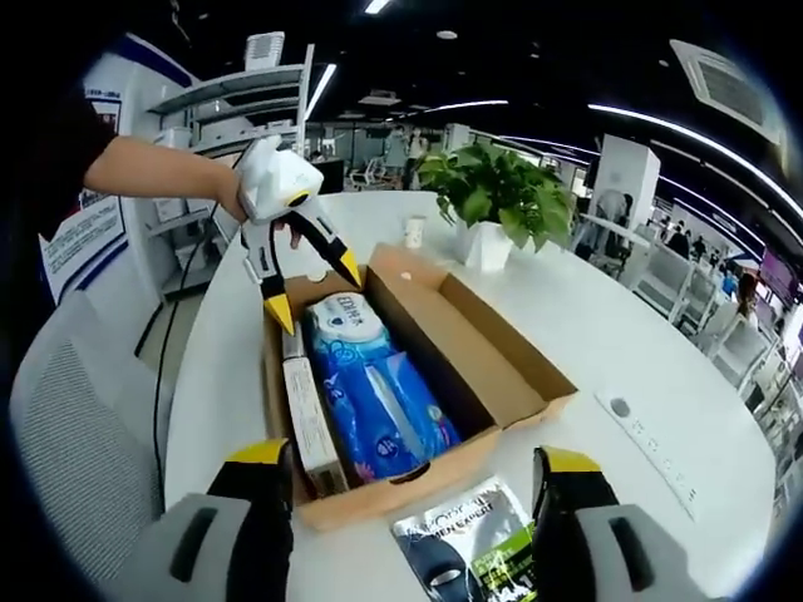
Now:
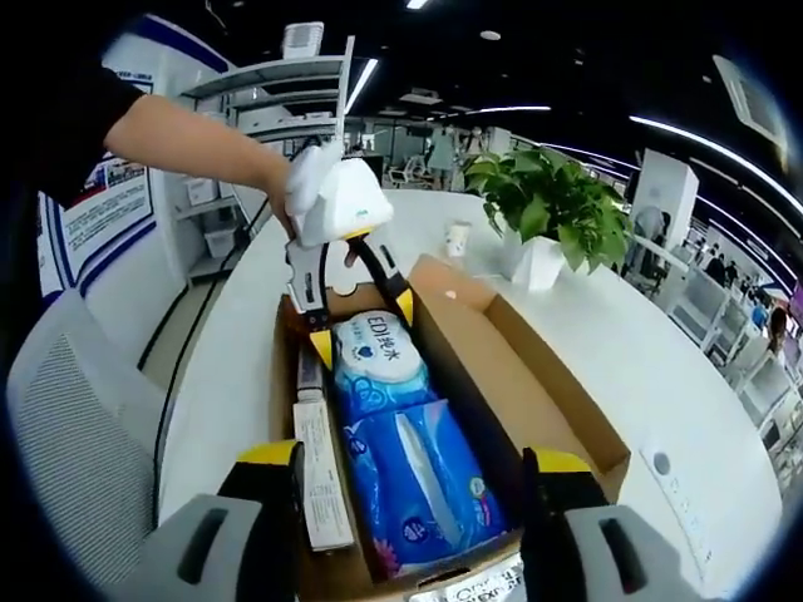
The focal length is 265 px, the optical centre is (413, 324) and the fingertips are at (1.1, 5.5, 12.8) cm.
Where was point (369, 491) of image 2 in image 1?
[347, 426]
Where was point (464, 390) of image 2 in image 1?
[423, 347]
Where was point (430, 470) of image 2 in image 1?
[396, 403]
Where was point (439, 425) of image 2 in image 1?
[400, 370]
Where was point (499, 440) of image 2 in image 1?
[457, 384]
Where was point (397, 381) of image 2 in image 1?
[364, 340]
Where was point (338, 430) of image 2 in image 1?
[319, 385]
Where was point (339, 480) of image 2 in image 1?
[323, 415]
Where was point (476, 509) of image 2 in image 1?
[435, 430]
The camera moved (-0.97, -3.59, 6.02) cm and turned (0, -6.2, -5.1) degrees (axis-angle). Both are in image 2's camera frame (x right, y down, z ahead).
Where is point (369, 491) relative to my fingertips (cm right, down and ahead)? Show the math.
Same point in image 1: (347, 426)
Lens distortion: too large to triangulate
Depth by eye ≈ 16.5 cm
Right of the camera ≈ -3.2 cm
Down from the camera ≈ 12.2 cm
From the fingertips = (right, down, depth) - fingertips = (-3.2, 12.2, 16.5) - (1.1, 5.5, 12.8) = (-4.3, 6.7, 3.7) cm
Between the fingers? no
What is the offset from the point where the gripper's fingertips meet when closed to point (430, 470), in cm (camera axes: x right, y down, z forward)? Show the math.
Same point in image 1: (396, 403)
Lens distortion: too large to triangulate
Depth by eye ≈ 16.8 cm
Right of the camera ≈ 1.3 cm
Down from the camera ≈ 10.4 cm
From the fingertips = (right, down, depth) - fingertips = (1.3, 10.4, 16.8) - (1.1, 5.5, 12.8) = (0.2, 4.9, 4.0) cm
Between the fingers? no
